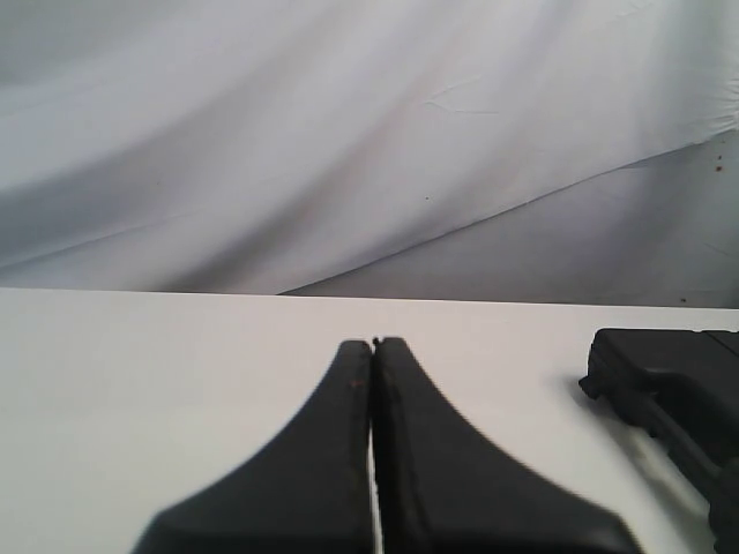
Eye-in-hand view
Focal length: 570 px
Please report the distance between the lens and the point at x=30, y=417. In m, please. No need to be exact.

0.47 meters.

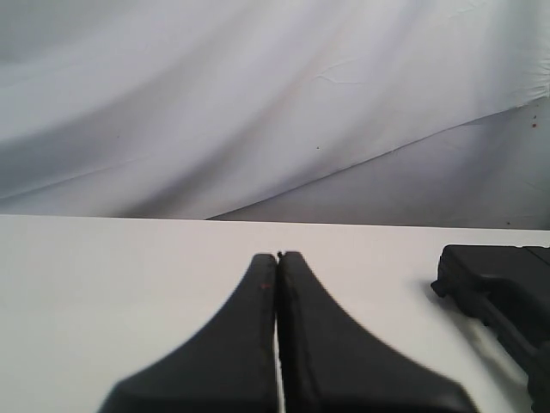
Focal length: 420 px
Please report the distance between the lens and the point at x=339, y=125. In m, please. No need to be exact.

0.91 meters.

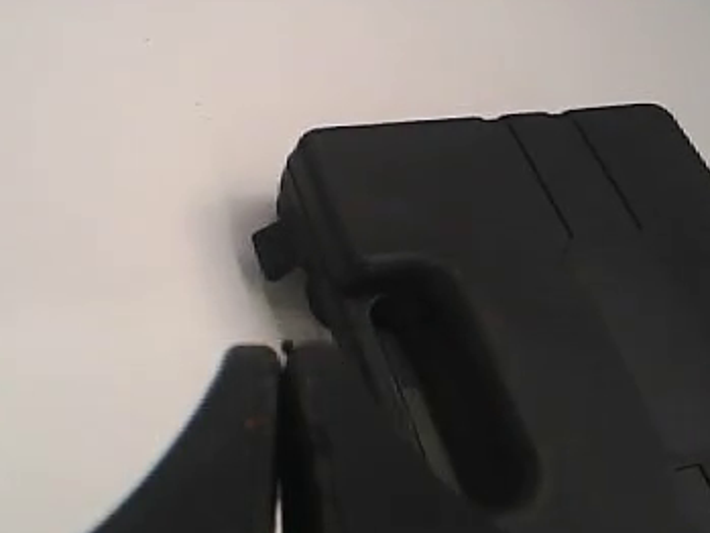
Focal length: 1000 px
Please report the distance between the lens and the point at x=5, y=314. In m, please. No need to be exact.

0.42 meters.

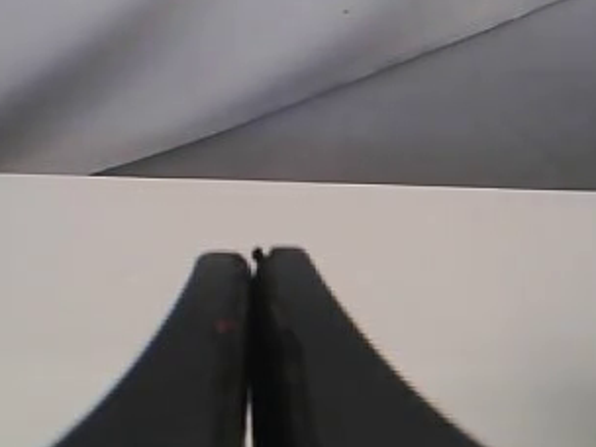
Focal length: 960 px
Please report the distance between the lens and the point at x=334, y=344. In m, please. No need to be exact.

0.09 meters.

